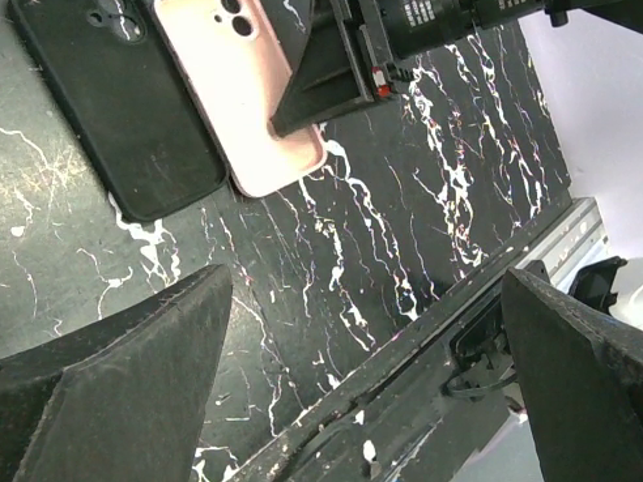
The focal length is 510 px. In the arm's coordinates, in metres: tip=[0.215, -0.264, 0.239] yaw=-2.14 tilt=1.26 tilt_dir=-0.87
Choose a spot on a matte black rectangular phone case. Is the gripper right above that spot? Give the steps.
Matte black rectangular phone case: pixel (86, 26)
Where the gripper would land: (116, 315)
Error right in the picture ~ -0.044 m
Error up in the picture ~ 0.170 m
Picture right, in the arm's axes = (cos(yaw), sin(yaw)) = (cos(-2.14), sin(-2.14)) = (-0.539, -0.842)
Picture up, in the arm's axes = (-sin(yaw), cos(yaw)) = (0.842, -0.539)
Move = error right * picture right + error up * picture up = -0.044 * (-0.539, -0.842) + 0.170 * (0.842, -0.539) = (0.167, -0.055) m
Goal = tip + move = (0.215, -0.264) + (0.167, -0.055) = (0.382, -0.319) m
Distance to move = sqrt(0.167**2 + (-0.055)**2) = 0.176 m
Lined up (within 0.02 m)? 0.176 >= 0.02, so no
